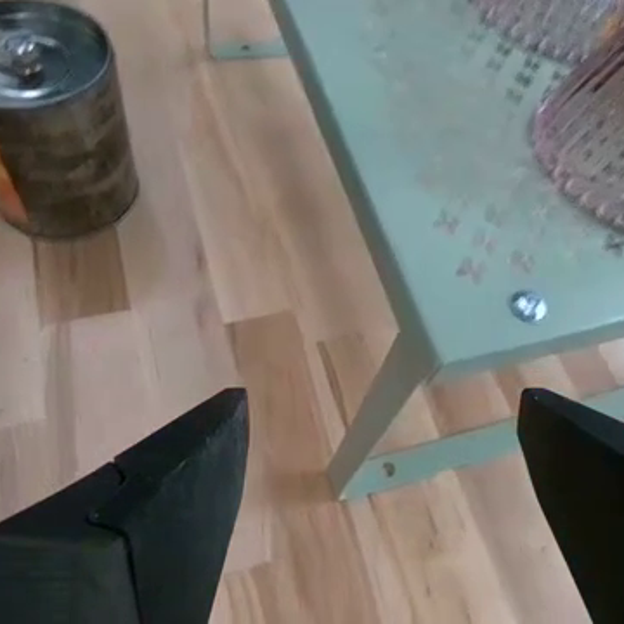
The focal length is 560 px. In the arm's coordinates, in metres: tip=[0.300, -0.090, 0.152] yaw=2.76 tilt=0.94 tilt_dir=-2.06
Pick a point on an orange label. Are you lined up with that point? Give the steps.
Orange label: at (9, 200)
Spot straight below the gripper: (312, 556)
Error right in the image ≈ -0.158 m
Error up in the image ≈ 0.152 m
Image right, in the arm's axes = (cos(yaw), sin(yaw)) = (cos(2.76), sin(2.76)) = (-0.928, 0.372)
Image up, in the arm's axes = (-sin(yaw), cos(yaw)) = (-0.372, -0.928)
Move = error right · image right + error up · image up = -0.158 · (-0.928, 0.372) + 0.152 · (-0.372, -0.928) = (0.090, -0.200) m
New position = tip + move = (0.300, -0.090) + (0.090, -0.200) = (0.390, -0.290) m
Length of the move = √(0.090² + (-0.200)²) = 0.219 m
Lined up (within 0.02 m)? 0.219 ≥ 0.02, so no
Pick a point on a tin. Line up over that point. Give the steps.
Tin: at (16, 58)
Spot straight below the gripper: (312, 556)
Error right in the image ≈ -0.144 m
Error up in the image ≈ 0.180 m
Image right, in the arm's axes = (cos(yaw), sin(yaw)) = (cos(2.76), sin(2.76)) = (-0.928, 0.372)
Image up, in the arm's axes = (-sin(yaw), cos(yaw)) = (-0.372, -0.928)
Move = error right · image right + error up · image up = -0.144 · (-0.928, 0.372) + 0.180 · (-0.372, -0.928) = (0.067, -0.221) m
New position = tip + move = (0.300, -0.090) + (0.067, -0.221) = (0.367, -0.311) m
Length of the move = √(0.067² + (-0.221)²) = 0.231 m
Already lined up (within 0.02 m)? 0.231 ≥ 0.02, so no
